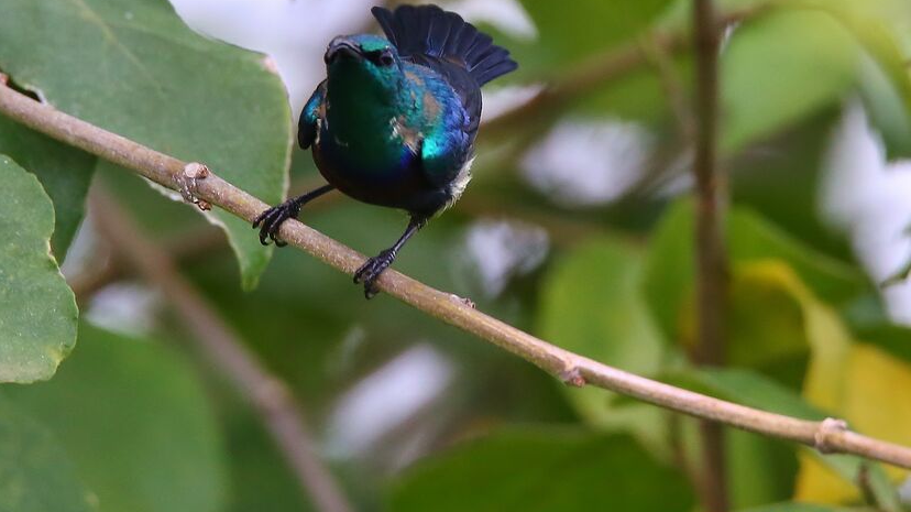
Input: Compared to 2 centimeters, is the perching bird wider?
Output: Yep.
Input: Tell me which of the green leaf at column 143, row 77 and the thin twig at column 706, row 196 sits nearer to the lens.
Output: The green leaf.
Input: distance from the green leaf at column 143, row 77 to the perching bird at column 396, row 119?
Output: Roughly 5.4 centimeters.
Input: From the camera, how far is the perching bird?
Output: Roughly 37.8 centimeters.
